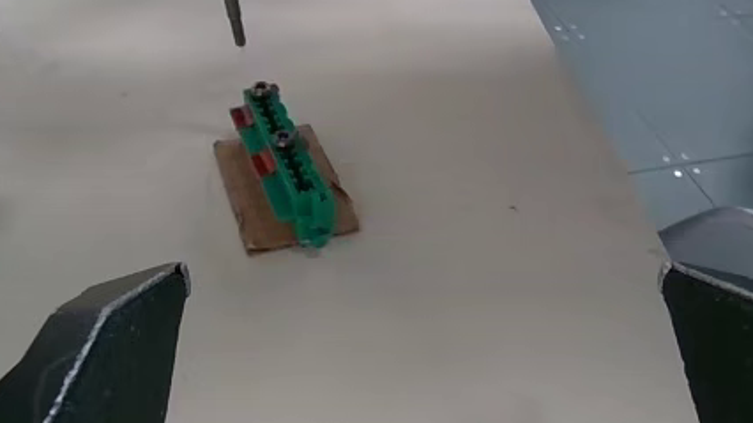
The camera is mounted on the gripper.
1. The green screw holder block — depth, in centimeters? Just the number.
16
